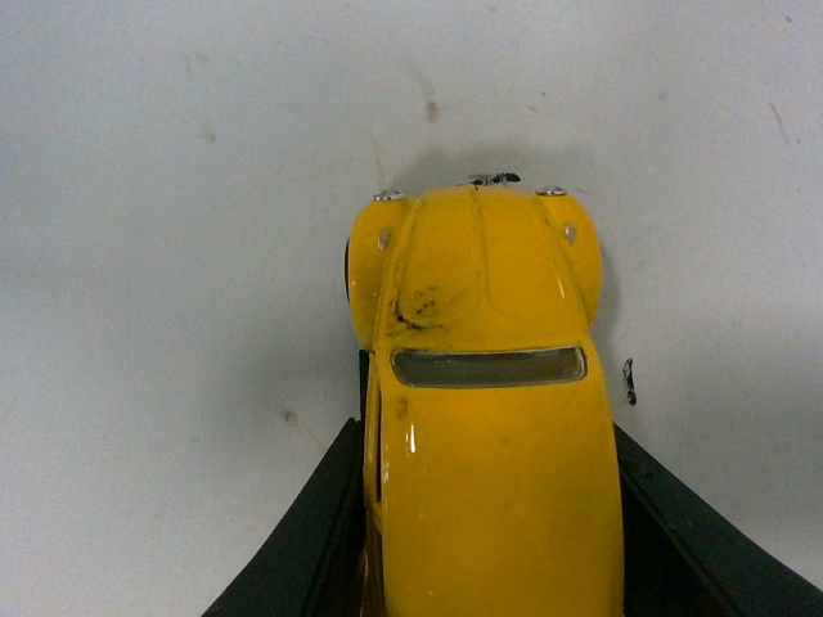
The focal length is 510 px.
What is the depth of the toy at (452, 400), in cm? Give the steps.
Physical span ≈ 3.9 cm
Edges: (365, 405), (607, 393)
Span in the image = √((607 − 365)² + (405 − 393)²) = 242 px
Distance = focal length × physical span / span in the image = 510 × 3.9 / 242 = 8.2 cm
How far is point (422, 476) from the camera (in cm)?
7.4
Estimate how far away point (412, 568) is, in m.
0.072
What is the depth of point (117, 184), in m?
0.118
